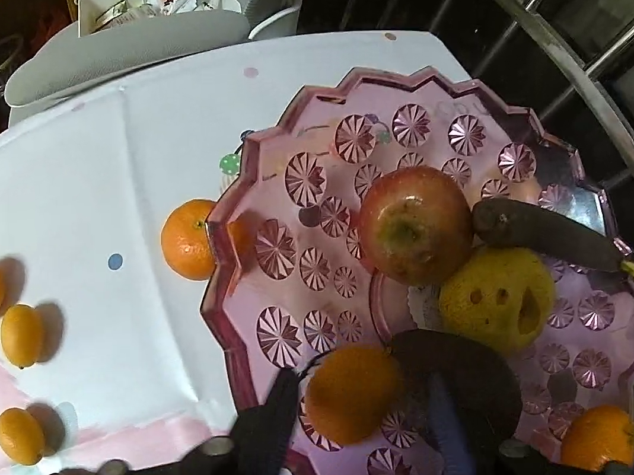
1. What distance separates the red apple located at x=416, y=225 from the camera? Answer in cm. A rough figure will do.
18 centimetres
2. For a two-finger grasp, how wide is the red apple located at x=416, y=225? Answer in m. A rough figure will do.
0.06 metres
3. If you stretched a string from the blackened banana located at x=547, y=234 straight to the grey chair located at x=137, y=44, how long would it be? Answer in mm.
344 millimetres
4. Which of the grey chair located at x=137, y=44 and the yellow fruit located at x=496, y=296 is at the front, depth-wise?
the yellow fruit
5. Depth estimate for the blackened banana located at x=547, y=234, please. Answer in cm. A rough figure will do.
20 centimetres
